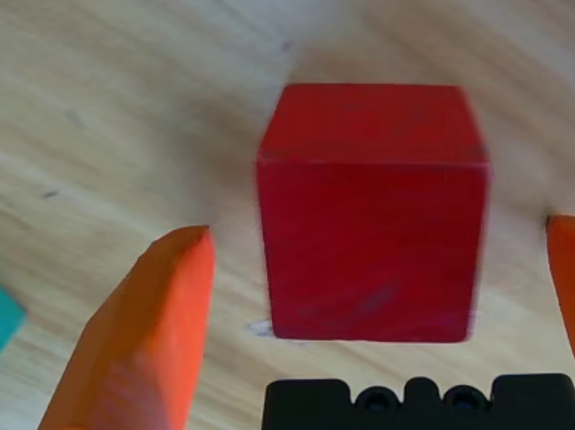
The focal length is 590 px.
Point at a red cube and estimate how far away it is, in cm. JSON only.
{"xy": [371, 169], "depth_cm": 9.8}
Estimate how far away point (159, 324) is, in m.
0.104
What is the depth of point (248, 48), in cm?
12.8
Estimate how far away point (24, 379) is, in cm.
18.7
